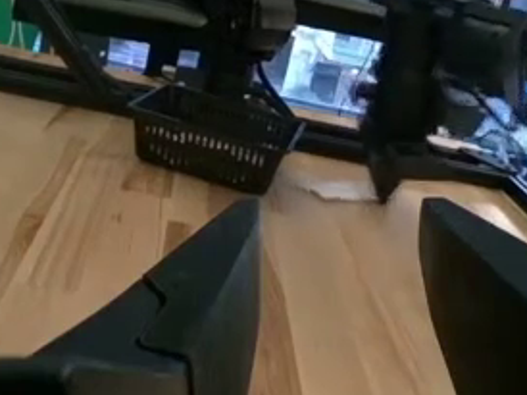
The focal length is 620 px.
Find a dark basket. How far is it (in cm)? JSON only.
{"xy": [208, 135], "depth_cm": 57.1}
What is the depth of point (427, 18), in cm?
54.8
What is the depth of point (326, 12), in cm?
114.7
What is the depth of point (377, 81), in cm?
59.7
